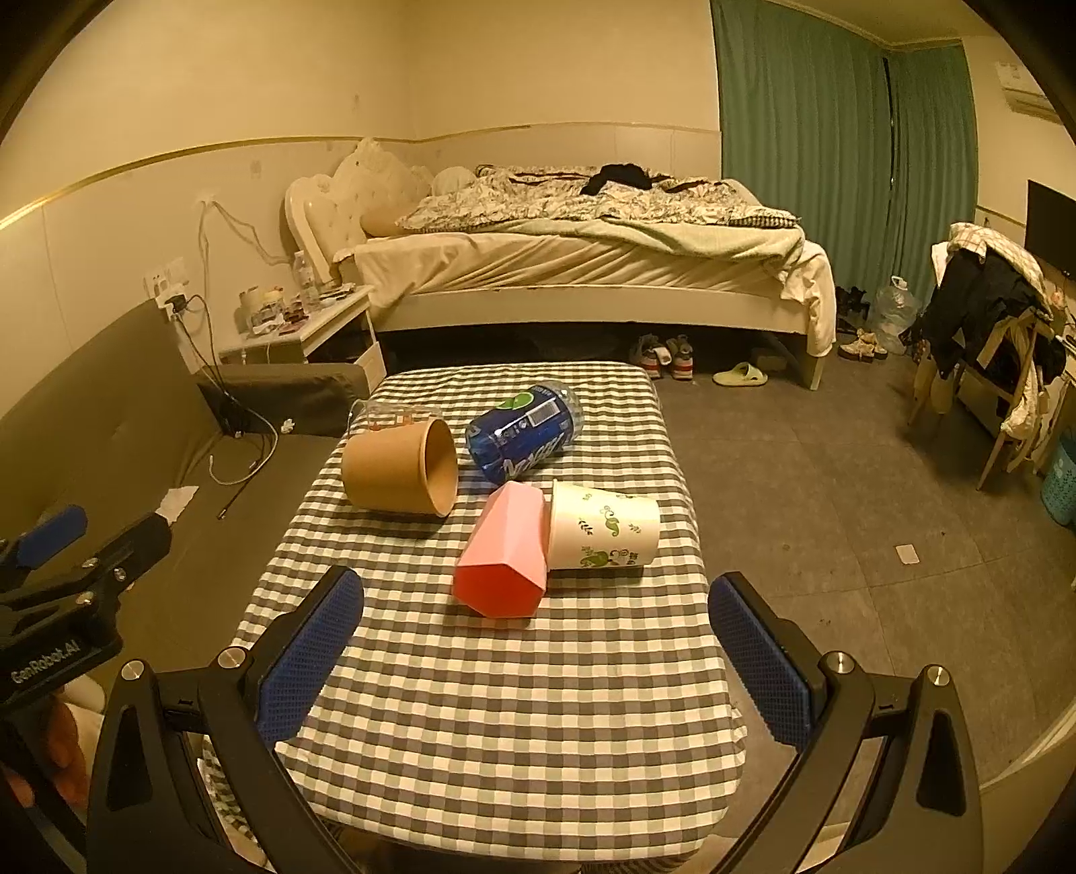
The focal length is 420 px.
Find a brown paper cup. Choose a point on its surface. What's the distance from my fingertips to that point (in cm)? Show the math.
Where the fingertips would meet: at (541, 565), depth ≈ 12.9 cm
Brown paper cup: at (400, 474), depth ≈ 32.8 cm
Forward = object depth - fingertip depth = 32.8 - 12.9 = 19.9 cm
Right of the fingertips ≈ -11.4 cm
Down from the fingertips ≈ -1.8 cm
Straight-line distance = √(forward² + right² + down²) = √(19.9² + (-11.4)² + (-1.8)²) = 23.0 cm
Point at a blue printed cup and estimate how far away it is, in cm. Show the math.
Position in the image: (524, 429)
Edge pixels: (507, 399), (543, 462)
Size in pixels = √((543 - 507)² + (462 - 399)²) = 73 px
True size ≈ 7.0 cm
Distance from the camera = focal length · true size / size in pixels = 420 · 7.0 / 73 = 40.3 cm
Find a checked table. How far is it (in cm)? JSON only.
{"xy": [524, 726], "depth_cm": 22.2}
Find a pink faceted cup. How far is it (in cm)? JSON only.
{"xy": [504, 555], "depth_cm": 26.3}
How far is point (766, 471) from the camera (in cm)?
111.7
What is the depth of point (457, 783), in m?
0.19
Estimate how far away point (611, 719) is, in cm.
22.2
